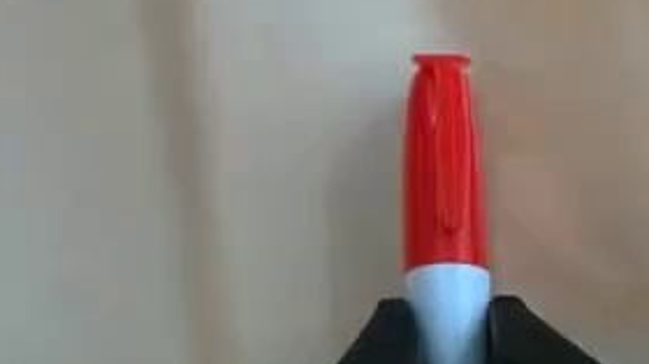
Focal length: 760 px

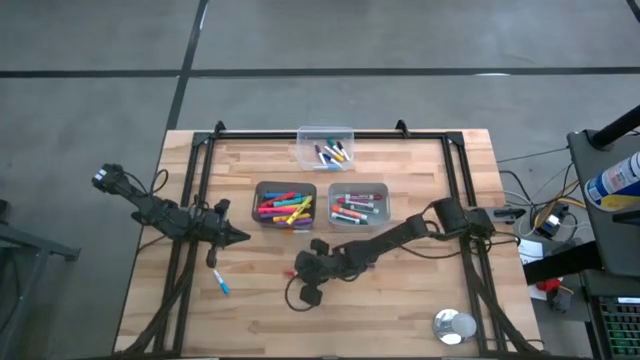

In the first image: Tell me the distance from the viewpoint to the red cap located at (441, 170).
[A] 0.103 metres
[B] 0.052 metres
A

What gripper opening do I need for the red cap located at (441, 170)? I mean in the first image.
0.010 metres

